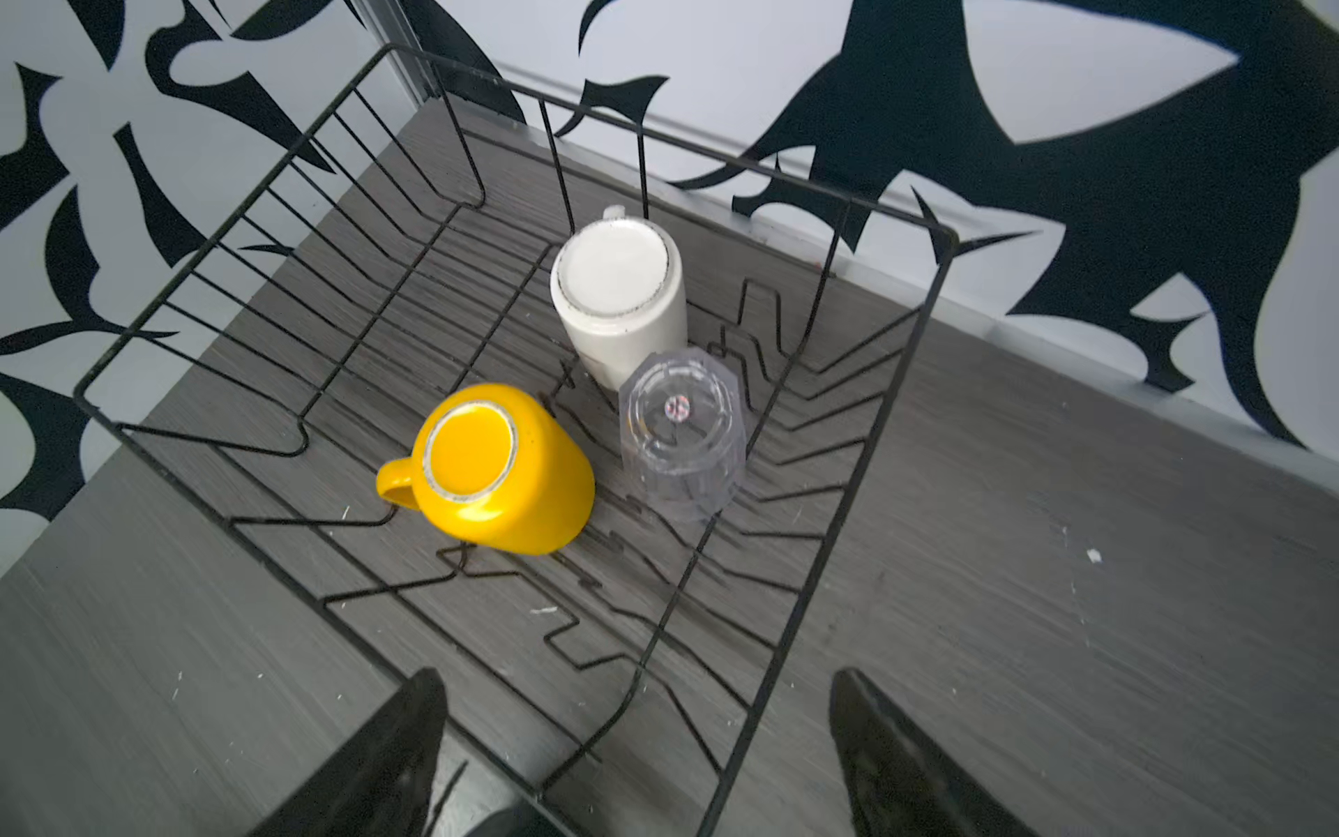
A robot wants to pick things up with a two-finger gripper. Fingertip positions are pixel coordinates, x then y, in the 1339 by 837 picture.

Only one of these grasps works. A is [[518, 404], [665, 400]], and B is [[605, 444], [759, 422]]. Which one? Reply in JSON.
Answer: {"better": "B", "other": "finger_hits_object"}

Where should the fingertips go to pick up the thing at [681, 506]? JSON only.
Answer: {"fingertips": [[607, 443], [760, 428]]}

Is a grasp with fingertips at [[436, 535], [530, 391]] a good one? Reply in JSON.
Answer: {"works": true}

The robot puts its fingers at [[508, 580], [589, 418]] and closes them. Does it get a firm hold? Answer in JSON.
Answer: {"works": false, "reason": "slips"}

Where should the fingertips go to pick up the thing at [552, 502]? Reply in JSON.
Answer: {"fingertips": [[447, 544], [548, 401]]}

